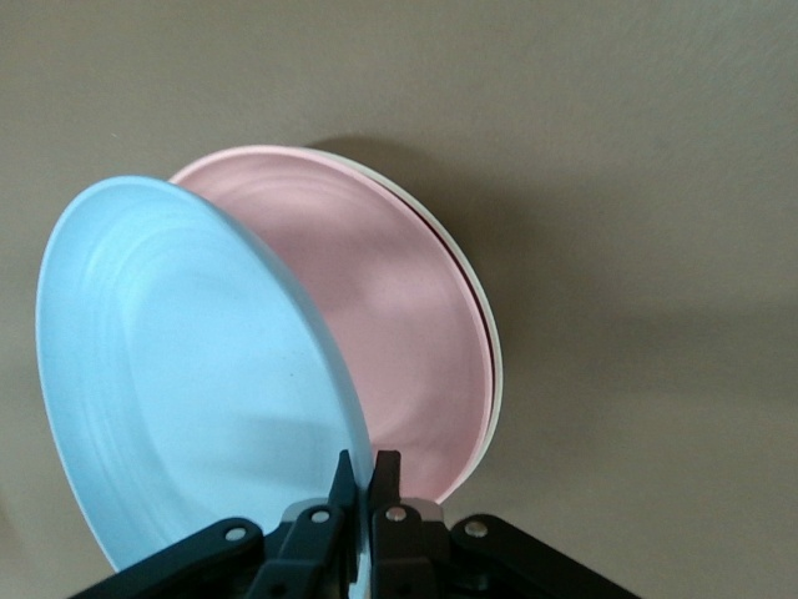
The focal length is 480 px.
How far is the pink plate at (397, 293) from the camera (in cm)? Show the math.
True size ≈ 16.6 cm
Edges: (264, 146), (485, 446)
Apparent size = √((485 - 264)² + (446 - 146)²) = 373 px
Distance from the camera = focal length × true size / apparent size = 480 × 16.6 / 373 = 21.4 cm
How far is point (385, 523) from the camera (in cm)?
11.4
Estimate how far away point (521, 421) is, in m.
0.235
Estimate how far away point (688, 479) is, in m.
0.214
